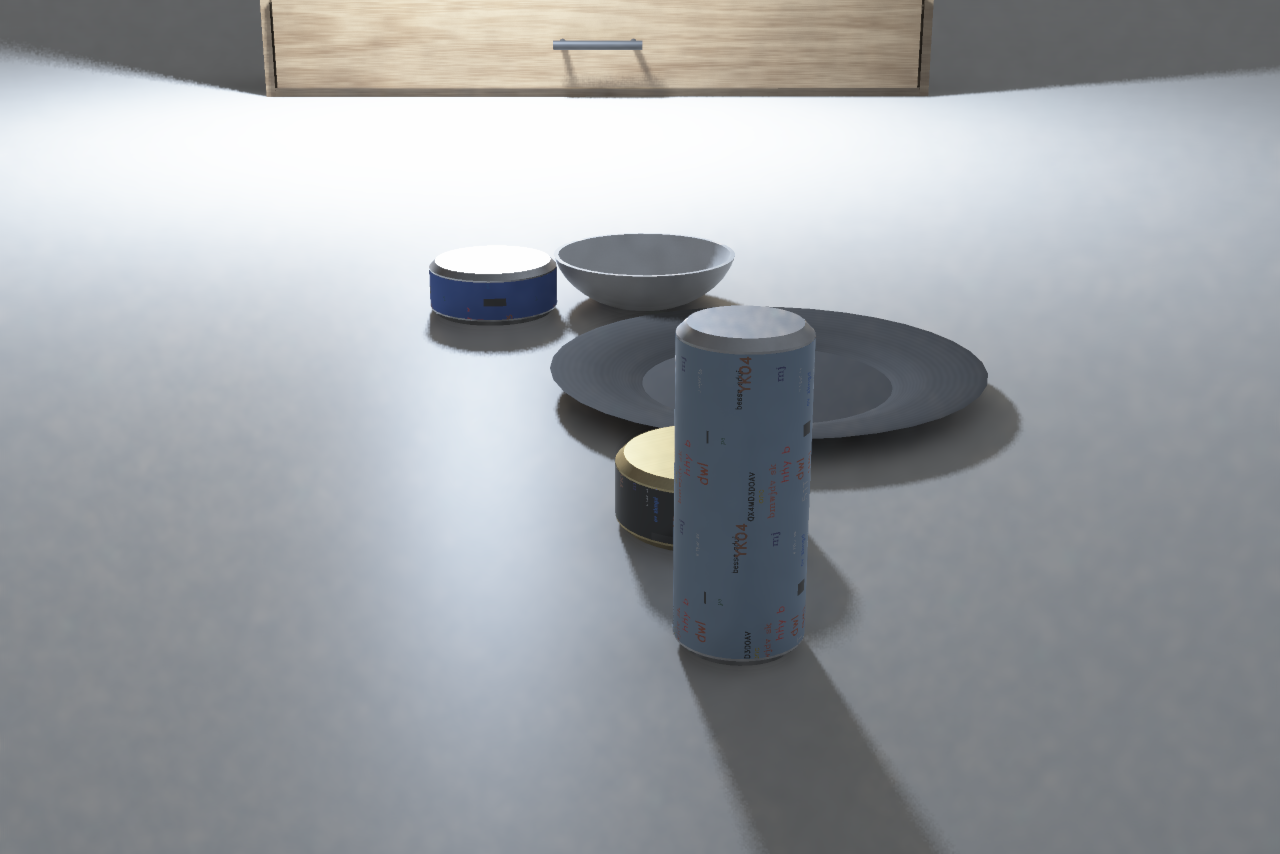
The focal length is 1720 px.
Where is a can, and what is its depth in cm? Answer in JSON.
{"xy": [742, 482], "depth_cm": 64.3}
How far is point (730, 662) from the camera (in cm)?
67.1
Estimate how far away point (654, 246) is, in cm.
122.4
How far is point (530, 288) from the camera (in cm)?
111.8
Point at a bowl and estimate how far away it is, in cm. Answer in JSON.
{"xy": [644, 261], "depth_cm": 122.1}
